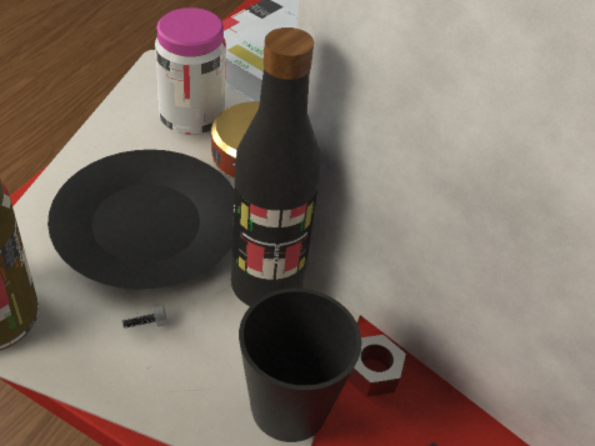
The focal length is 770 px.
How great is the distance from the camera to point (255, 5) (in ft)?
2.820

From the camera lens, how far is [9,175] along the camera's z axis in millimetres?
1751

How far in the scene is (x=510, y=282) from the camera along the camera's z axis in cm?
48.6

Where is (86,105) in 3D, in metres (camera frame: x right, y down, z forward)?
(-0.545, -0.305, 1.949)

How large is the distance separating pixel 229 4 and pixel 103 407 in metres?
1.959

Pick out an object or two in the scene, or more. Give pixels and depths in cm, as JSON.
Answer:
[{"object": "cup", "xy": [296, 355], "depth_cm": 55.4}, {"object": "bottle", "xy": [276, 175], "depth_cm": 50.9}]

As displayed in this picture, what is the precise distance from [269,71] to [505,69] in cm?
13.8

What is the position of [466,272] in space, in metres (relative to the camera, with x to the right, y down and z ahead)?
(0.109, 0.033, 0.509)

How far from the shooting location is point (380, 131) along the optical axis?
0.497 m

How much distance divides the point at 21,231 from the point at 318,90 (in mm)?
299

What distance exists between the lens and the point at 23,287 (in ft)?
1.777

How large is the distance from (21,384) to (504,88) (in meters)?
0.386

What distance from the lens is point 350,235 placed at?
57.5 centimetres

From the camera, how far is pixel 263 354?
540 millimetres

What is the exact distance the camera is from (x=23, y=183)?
5.703 ft
